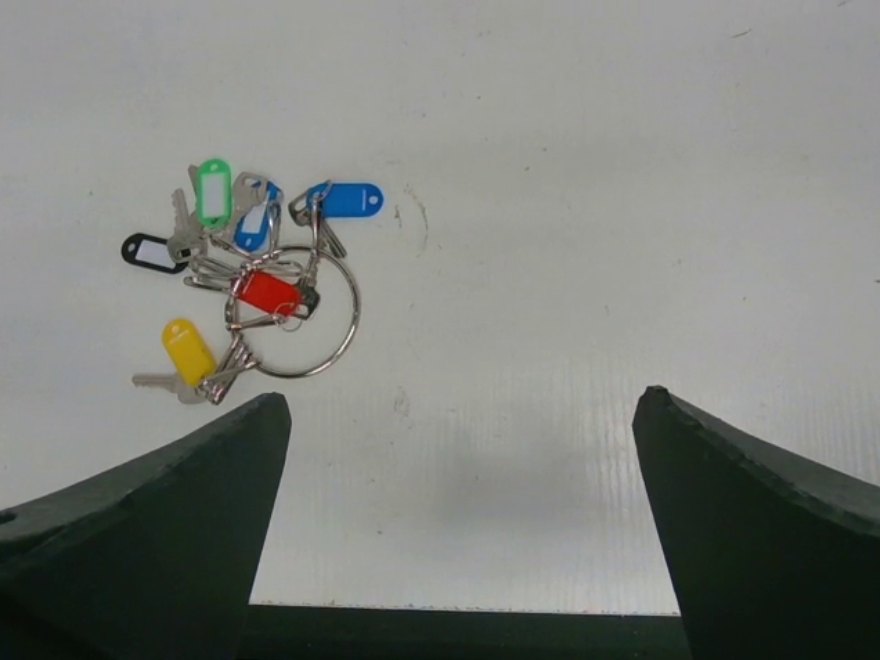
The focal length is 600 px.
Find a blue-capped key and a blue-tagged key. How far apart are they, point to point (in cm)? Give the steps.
Blue-capped key: pixel (253, 230), depth ≈ 38.1 cm
Blue-tagged key: pixel (354, 197), depth ≈ 37.7 cm
Difference across the image ≈ 6.9 cm
Depth difference = 38.1 - 37.7 = 0.4 cm
Total distance = √(difference across the image² + depth difference²) = √(6.9² + 0.4²) = 6.9 cm
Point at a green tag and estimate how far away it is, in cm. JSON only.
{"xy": [212, 202], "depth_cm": 38.9}
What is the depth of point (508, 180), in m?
0.371
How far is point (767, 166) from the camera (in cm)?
35.4
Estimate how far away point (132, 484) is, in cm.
8.9
